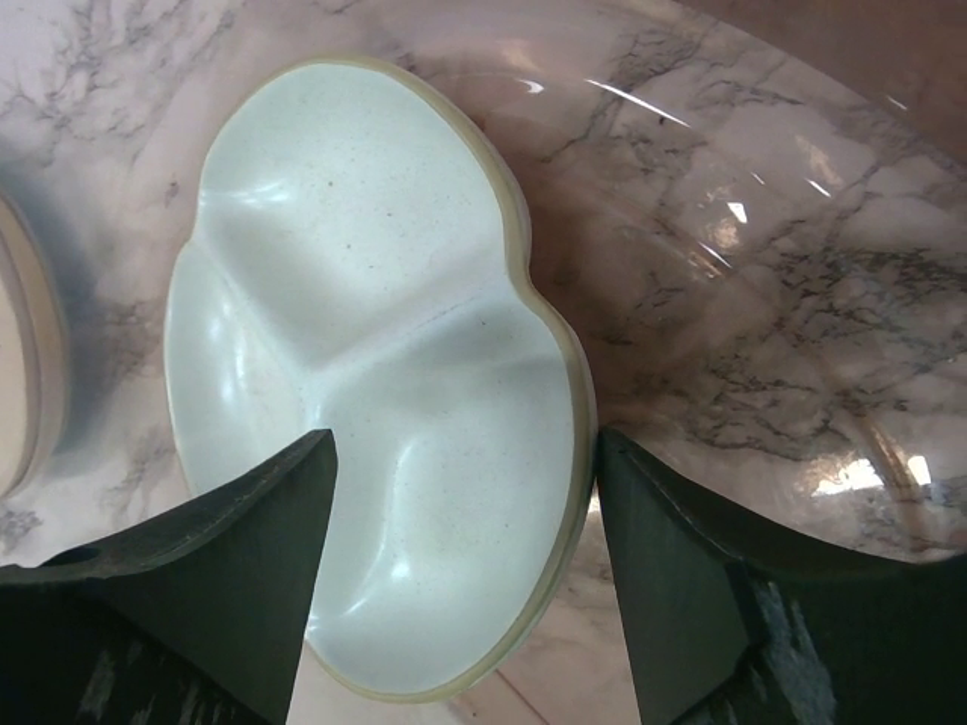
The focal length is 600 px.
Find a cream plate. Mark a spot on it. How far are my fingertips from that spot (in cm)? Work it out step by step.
Where the fingertips would meet: pixel (463, 444), depth: about 14.9 cm
Cream plate: pixel (354, 298), depth: about 21.2 cm
Forward = object depth - fingertip depth = 21.2 - 14.9 = 6.3 cm
Right of the fingertips: about -4.1 cm
Down from the fingertips: about -4.4 cm
Distance = sqrt(forward^2 + right^2 + down^2) = sqrt(6.3^2 + (-4.1)^2 + (-4.4)^2) = 8.7 cm
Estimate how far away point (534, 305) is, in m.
0.156
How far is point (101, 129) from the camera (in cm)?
30.3
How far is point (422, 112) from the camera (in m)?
0.173
